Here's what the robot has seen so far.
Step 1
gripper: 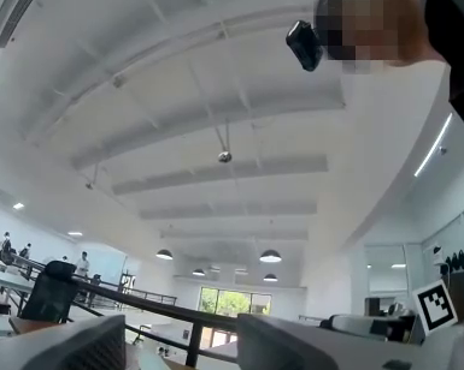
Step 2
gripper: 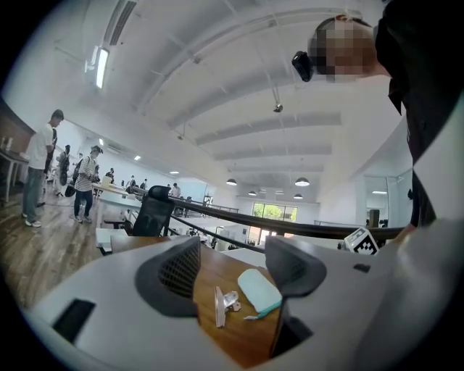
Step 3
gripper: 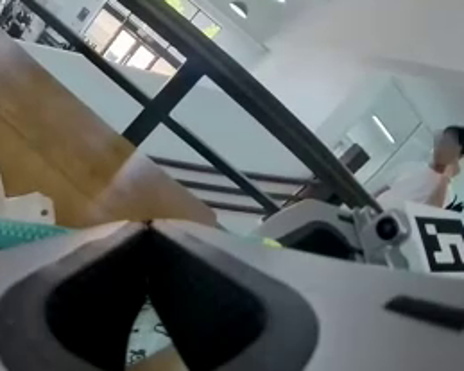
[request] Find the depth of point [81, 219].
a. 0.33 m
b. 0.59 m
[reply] a.
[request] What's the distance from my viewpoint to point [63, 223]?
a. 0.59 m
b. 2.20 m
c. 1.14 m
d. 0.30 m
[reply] d.
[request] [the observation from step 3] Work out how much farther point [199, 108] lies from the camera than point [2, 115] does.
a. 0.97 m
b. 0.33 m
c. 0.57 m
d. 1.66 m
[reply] d.
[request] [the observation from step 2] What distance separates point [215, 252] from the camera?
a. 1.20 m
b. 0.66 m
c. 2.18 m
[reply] b.
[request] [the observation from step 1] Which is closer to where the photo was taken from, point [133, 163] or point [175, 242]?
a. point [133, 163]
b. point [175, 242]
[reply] a.
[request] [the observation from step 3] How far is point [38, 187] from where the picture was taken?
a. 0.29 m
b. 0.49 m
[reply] a.
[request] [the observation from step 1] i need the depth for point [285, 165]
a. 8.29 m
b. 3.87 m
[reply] b.
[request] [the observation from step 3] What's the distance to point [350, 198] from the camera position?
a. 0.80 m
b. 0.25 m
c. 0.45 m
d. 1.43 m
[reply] a.
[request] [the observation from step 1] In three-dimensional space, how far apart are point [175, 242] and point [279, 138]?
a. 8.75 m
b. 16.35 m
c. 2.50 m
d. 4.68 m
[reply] d.
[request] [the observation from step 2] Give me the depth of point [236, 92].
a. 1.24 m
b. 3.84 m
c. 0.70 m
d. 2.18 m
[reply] d.
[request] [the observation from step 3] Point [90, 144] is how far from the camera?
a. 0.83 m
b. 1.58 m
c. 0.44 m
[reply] c.
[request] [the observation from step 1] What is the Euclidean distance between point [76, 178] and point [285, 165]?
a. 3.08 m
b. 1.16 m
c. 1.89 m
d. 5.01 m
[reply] d.
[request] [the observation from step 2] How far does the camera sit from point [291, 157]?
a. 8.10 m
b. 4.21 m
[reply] b.
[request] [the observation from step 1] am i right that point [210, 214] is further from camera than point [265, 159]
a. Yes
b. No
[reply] a.
